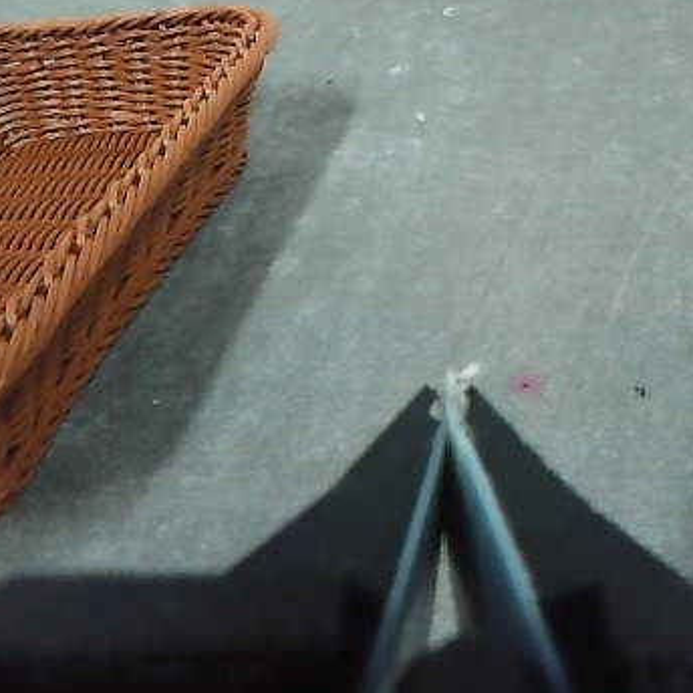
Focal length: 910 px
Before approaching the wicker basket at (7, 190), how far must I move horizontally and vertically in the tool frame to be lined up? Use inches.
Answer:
8.5 inches to the left / 2.7 inches down.
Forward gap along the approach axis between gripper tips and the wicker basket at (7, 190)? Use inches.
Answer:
11.8 inches.
